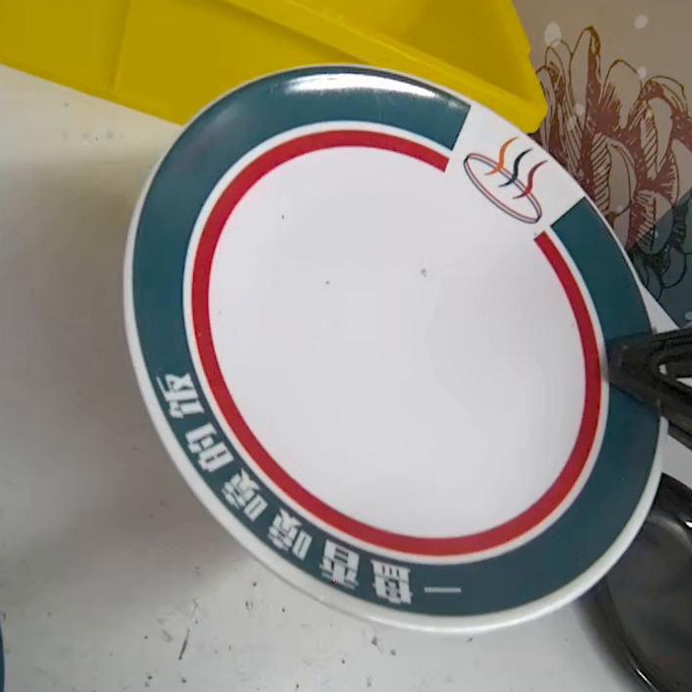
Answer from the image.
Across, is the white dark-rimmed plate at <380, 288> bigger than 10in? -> no
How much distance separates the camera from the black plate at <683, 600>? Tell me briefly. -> About 15.7in from the camera.
